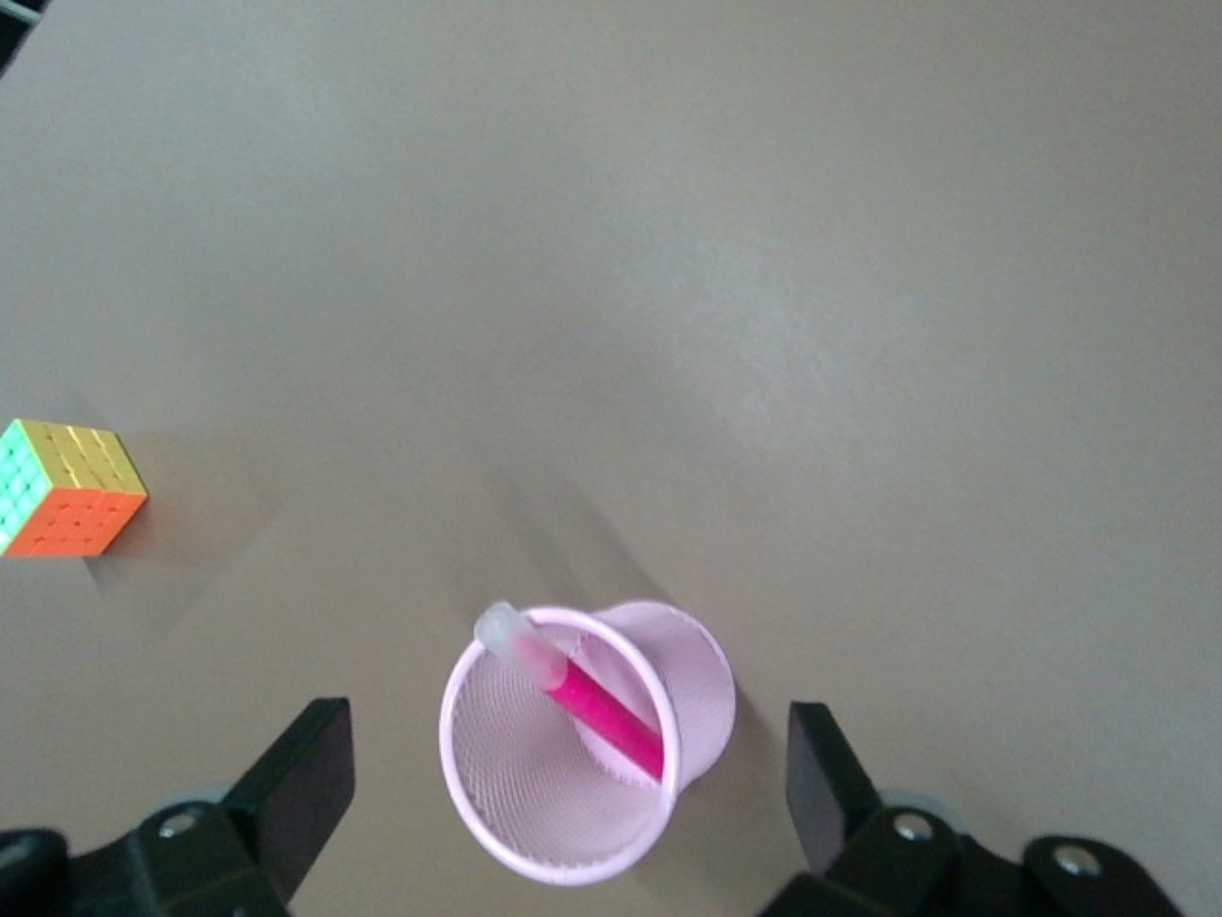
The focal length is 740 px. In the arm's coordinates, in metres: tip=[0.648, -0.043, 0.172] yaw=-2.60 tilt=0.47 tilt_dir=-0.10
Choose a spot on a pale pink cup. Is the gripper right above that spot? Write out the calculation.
Pale pink cup: at (699, 675)
Going straight down, the gripper lands at: (672, 703)
Error right in the image ≈ -0.011 m (measured parallel to the ground, though from here the point appears right of the landing spot)
Error up in the image ≈ 0.002 m
Image right, in the arm's axes = (cos(yaw), sin(yaw)) = (cos(-2.60), sin(-2.60)) = (-0.857, -0.516)
Image up, in the arm's axes = (-sin(yaw), cos(yaw)) = (0.516, -0.857)
Move = error right × image right + error up × image up = -0.011 × (-0.857, -0.516) + 0.002 × (0.516, -0.857) = (0.010, 0.004) m
Target = tip + move = (0.648, -0.043) + (0.010, 0.004) = (0.658, -0.039) m
Distance to move = √(0.010² + 0.004²) = 0.011 m
Lined up (within 0.02 m)? 0.011 < 0.02, so yes
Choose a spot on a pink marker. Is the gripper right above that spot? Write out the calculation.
Pink marker: at (610, 707)
Going straight down, the gripper lands at: (672, 703)
Error right in the image ≈ -0.036 m
Error up in the image ≈ -0.008 m
Image right, in the arm's axes = (cos(yaw), sin(yaw)) = (cos(-2.60), sin(-2.60)) = (-0.857, -0.516)
Image up, in the arm's axes = (-sin(yaw), cos(yaw)) = (0.516, -0.857)
Move = error right × image right + error up × image up = -0.036 × (-0.857, -0.516) + (-0.008) × (0.516, -0.857) = (0.027, 0.025) m
Target = tip + move = (0.648, -0.043) + (0.027, 0.025) = (0.675, -0.018) m
Distance to move = √(0.027² + 0.025²) = 0.037 m
Lined up (within 0.02 m)? 0.037 ≥ 0.02, so no
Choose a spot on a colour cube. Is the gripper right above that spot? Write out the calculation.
Colour cube: at (67, 490)
Going straight down, the gripper lands at: (672, 703)
Error right in the image ≈ -0.377 m
Error up in the image ≈ 0.103 m
Image right, in the arm's axes = (cos(yaw), sin(yaw)) = (cos(-2.60), sin(-2.60)) = (-0.857, -0.516)
Image up, in the arm's axes = (-sin(yaw), cos(yaw)) = (0.516, -0.857)
Move = error right × image right + error up × image up = -0.377 × (-0.857, -0.516) + 0.103 × (0.516, -0.857) = (0.376, 0.106) m
Target = tip + move = (0.648, -0.043) + (0.376, 0.106) = (1.024, 0.063) m
Distance to move = √(0.376² + 0.106²) = 0.391 m
Lined up (within 0.02 m)? 0.391 ≥ 0.02, so no
